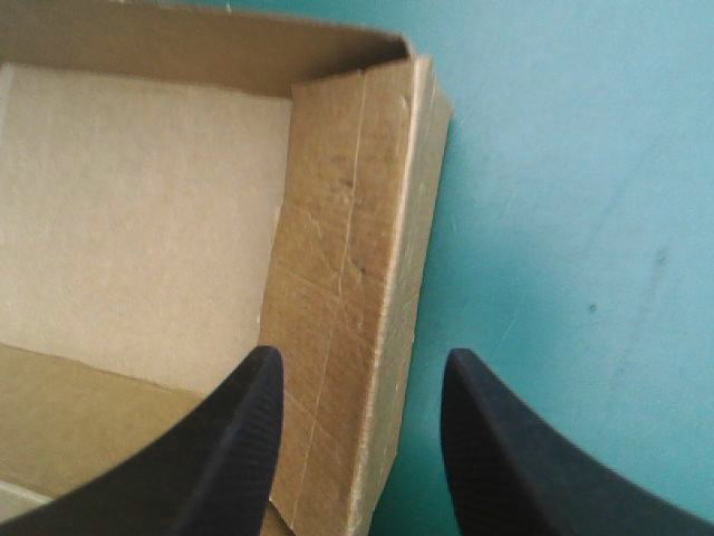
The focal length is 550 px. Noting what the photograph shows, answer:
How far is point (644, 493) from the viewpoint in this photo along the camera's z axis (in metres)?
0.070

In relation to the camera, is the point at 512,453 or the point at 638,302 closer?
the point at 512,453

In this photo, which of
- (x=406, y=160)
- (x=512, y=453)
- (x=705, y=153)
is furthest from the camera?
(x=705, y=153)

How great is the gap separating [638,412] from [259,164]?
22.1cm

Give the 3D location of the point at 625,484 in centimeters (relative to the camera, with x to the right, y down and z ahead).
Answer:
(3.5, 3.2, 7.3)

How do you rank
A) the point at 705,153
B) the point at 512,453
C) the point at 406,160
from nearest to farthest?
1. the point at 512,453
2. the point at 406,160
3. the point at 705,153

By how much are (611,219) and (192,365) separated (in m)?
0.229

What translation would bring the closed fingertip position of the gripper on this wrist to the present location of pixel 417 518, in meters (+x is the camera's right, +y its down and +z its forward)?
(0.030, 0.108, 0.159)

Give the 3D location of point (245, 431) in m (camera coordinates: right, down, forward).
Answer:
(-0.018, 0.030, 0.089)

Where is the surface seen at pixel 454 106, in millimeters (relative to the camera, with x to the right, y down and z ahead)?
(50, -68, 279)

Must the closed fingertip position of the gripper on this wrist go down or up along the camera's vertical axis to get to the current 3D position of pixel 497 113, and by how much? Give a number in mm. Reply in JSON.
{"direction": "up", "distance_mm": 96}

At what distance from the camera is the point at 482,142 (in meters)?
0.276

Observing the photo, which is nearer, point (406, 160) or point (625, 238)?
point (406, 160)

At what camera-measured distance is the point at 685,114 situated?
255 millimetres

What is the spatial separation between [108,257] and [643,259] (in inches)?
11.01

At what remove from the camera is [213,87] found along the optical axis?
299 millimetres

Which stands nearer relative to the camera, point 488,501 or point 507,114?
point 488,501

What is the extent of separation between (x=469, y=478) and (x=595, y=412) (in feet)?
0.628

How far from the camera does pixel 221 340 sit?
301 millimetres

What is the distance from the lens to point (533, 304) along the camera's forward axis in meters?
0.268

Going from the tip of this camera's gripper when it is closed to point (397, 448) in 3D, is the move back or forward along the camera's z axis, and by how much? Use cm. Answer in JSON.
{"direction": "forward", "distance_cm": 15.9}

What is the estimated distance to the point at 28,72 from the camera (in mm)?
326

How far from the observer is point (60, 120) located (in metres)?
0.321

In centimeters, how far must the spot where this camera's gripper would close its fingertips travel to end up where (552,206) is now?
18.0

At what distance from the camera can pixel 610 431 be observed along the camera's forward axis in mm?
260

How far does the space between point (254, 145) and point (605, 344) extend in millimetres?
201

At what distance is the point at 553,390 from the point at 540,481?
0.690 feet
